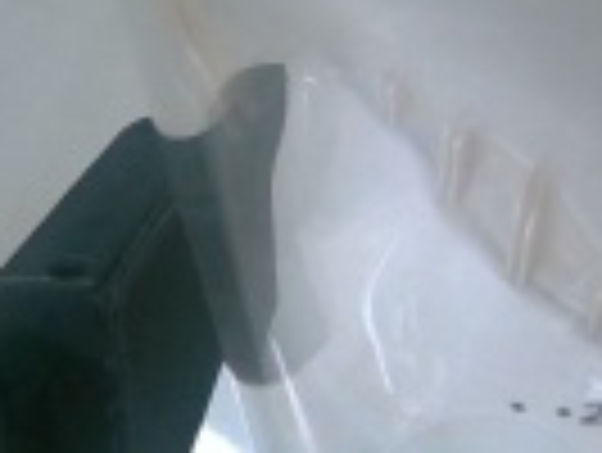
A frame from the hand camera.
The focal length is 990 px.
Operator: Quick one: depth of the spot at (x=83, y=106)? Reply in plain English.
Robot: The spot at (x=83, y=106) sits about 8.6 in away.
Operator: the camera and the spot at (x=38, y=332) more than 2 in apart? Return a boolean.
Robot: true
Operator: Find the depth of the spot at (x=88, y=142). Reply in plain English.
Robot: Around 8.8 in.
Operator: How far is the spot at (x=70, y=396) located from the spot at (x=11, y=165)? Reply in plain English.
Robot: Straight line: 5.8 in.
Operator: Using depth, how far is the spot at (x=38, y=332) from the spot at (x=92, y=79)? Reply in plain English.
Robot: 5.9 in
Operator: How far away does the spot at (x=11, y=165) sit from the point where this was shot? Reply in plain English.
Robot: Roughly 8.3 in.
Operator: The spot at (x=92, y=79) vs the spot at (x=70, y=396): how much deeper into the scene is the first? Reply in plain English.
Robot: 5.6 in.
